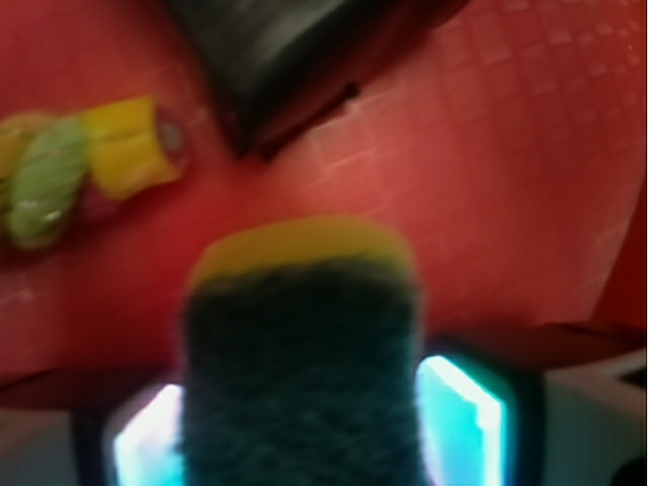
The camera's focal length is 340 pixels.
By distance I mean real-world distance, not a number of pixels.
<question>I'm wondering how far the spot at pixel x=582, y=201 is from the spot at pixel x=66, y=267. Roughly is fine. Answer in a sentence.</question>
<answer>The spot at pixel x=66, y=267 and the spot at pixel x=582, y=201 are 0.10 m apart.</answer>
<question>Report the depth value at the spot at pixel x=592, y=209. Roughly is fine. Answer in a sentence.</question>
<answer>The camera sees the spot at pixel x=592, y=209 at a depth of 0.07 m.</answer>
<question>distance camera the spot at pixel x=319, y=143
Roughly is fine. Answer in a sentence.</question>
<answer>The camera sees the spot at pixel x=319, y=143 at a depth of 0.06 m.</answer>
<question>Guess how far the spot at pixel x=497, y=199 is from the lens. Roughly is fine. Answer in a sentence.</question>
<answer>Judging by eye, the spot at pixel x=497, y=199 is 0.06 m from the camera.</answer>
